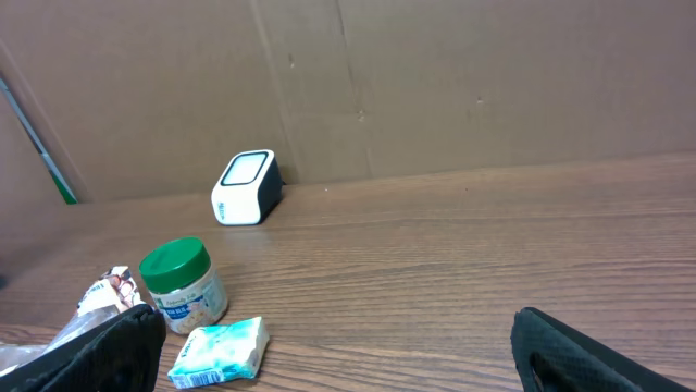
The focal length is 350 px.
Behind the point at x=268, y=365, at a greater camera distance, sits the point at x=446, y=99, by 0.24m.
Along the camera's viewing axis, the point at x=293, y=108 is 0.64m out.
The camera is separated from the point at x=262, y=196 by 0.57m.
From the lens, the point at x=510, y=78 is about 0.52m away.
